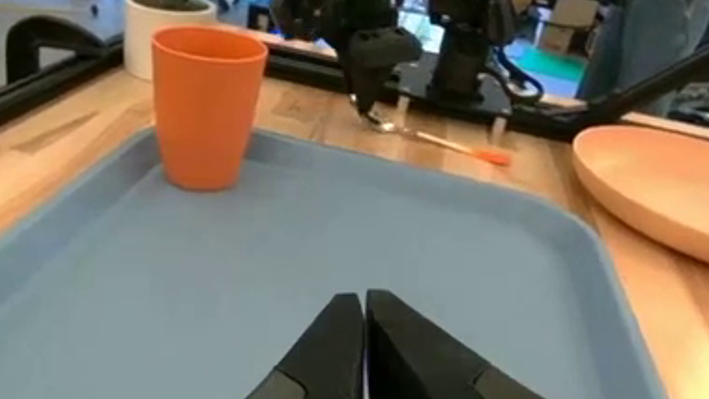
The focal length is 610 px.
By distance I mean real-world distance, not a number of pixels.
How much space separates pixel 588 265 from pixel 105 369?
0.315 m

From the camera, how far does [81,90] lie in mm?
560

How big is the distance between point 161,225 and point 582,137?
41.9cm

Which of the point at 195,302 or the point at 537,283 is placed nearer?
the point at 195,302

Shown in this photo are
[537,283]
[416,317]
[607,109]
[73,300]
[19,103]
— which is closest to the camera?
[416,317]

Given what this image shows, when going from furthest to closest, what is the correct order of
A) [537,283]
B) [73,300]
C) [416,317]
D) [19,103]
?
[19,103]
[537,283]
[73,300]
[416,317]

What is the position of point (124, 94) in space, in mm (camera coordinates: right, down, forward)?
(-223, -101, 571)

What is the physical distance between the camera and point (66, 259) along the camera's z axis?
338 mm

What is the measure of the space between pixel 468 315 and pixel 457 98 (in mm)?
365

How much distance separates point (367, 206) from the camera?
466 mm

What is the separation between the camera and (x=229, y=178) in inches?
17.54

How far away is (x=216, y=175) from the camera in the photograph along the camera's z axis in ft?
1.423

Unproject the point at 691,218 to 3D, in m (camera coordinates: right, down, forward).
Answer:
(0.297, 0.017, 0.560)

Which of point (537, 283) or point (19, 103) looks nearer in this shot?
point (537, 283)

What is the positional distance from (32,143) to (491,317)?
1.185 ft

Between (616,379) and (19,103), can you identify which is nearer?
(616,379)

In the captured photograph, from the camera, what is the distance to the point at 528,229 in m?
0.479

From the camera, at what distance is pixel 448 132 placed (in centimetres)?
64.8

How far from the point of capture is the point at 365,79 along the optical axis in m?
0.578

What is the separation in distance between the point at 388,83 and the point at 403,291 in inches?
14.34

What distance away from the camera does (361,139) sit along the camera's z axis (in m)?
0.586

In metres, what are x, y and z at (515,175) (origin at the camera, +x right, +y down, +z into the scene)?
(0.148, -0.022, 0.580)

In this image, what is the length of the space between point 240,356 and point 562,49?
3.625 m
